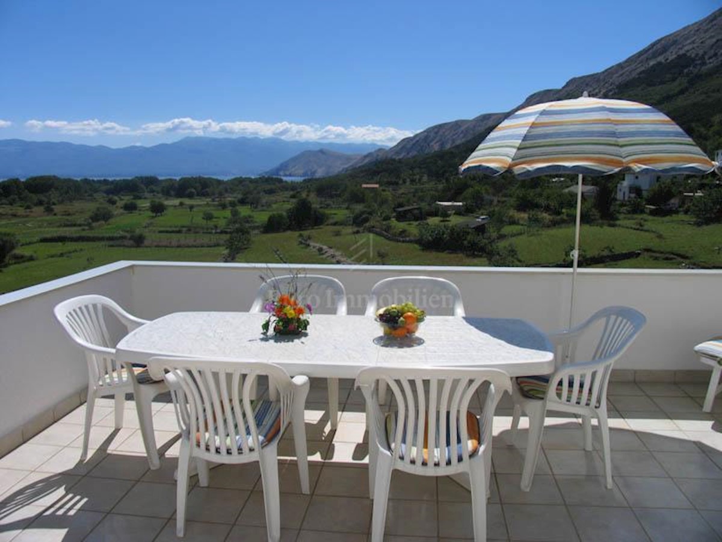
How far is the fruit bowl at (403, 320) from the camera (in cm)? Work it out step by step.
Edge pixels: (375, 316), (426, 316)
True size ≈ 24.4 cm
Size in the image = 426 − 375 = 51 px
Focal length ≈ 500 px
Depth = focal length × true size ÷ size in the image = 500 × 24.4 ÷ 51 = 239.2 cm
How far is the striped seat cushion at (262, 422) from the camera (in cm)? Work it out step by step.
Edge pixels: (214, 434), (280, 418)
True size ≈ 28.7 cm
Size in the image = √((280 − 214)² + (434 − 418)²) = 68 px
Depth = focal length × true size ÷ size in the image = 500 × 28.7 ÷ 68 = 211.0 cm
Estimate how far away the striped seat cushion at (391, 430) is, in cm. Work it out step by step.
Edge pixels: (386, 439), (481, 437)
True size ≈ 38.5 cm
Size in the image = √((481 − 386)² + (439 − 437)²) = 95 px
Depth = focal length × true size ÷ size in the image = 500 × 38.5 ÷ 95 = 202.6 cm
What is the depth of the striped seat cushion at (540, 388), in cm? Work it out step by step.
Edge pixels: (517, 385), (591, 390)
True size ≈ 36.7 cm
Size in the image = √((591 − 517)² + (390 − 385)²) = 74 px
Depth = focal length × true size ÷ size in the image = 500 × 36.7 ÷ 74 = 248.0 cm
